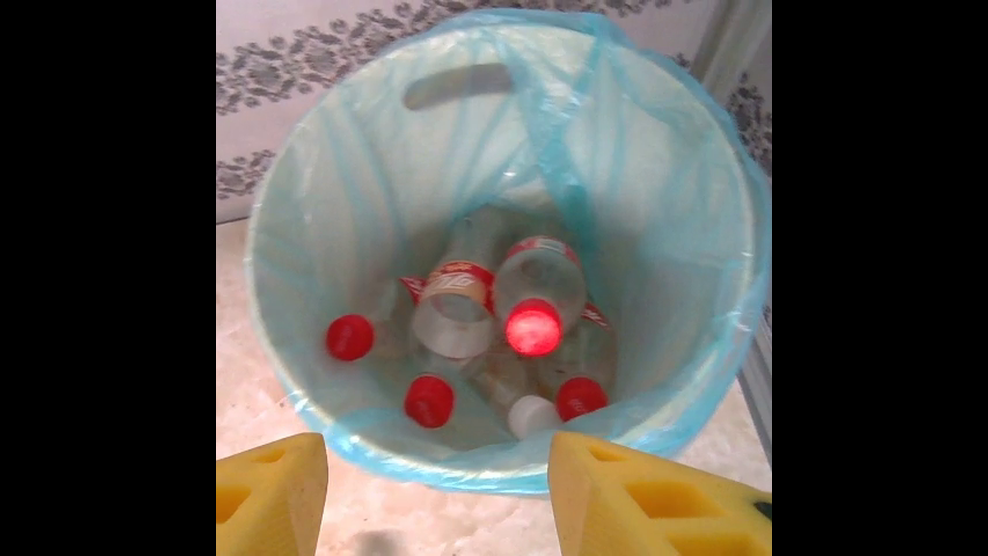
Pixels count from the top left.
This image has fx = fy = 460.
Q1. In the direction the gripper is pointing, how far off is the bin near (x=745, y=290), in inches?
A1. 4.1 inches.

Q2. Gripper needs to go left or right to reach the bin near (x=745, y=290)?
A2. Right.

